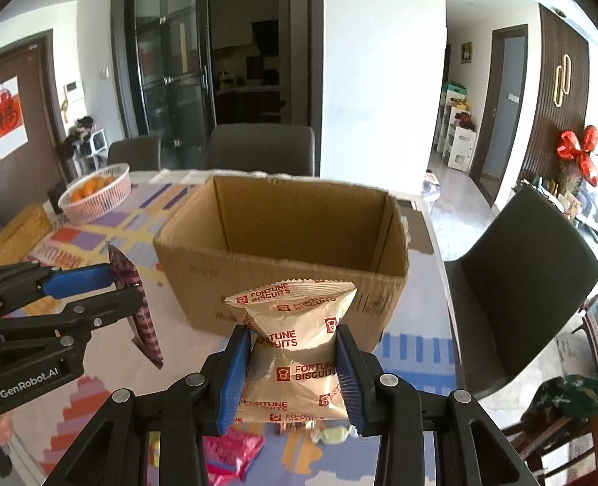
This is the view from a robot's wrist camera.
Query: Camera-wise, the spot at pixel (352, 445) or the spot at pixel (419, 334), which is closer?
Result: the spot at pixel (352, 445)
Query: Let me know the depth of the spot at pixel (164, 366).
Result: 26.2 centimeters
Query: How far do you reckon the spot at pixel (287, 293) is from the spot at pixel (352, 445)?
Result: 20.9 centimeters
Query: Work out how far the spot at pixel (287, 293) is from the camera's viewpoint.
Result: 11.6 centimeters
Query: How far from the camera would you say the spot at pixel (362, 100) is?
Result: 113.4 centimeters
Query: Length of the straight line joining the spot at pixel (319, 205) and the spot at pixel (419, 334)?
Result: 21.8 centimeters
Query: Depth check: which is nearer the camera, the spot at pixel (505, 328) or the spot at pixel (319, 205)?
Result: the spot at pixel (319, 205)
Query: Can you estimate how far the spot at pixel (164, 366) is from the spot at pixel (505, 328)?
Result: 73.1 centimeters
